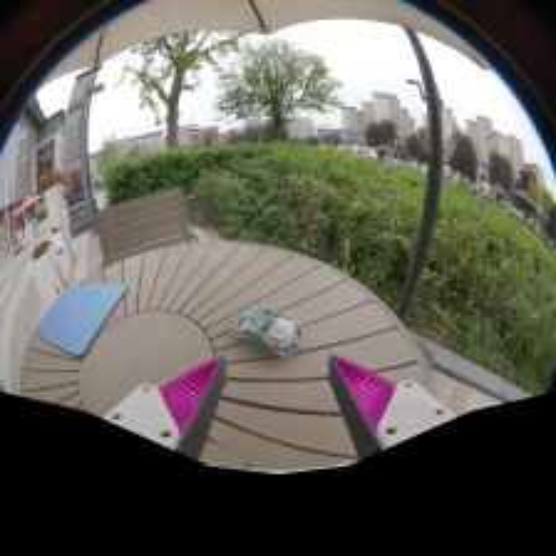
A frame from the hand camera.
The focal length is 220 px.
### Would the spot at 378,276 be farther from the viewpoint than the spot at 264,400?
yes

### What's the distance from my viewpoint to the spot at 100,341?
26.7 centimetres

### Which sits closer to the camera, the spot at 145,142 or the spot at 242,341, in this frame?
the spot at 242,341

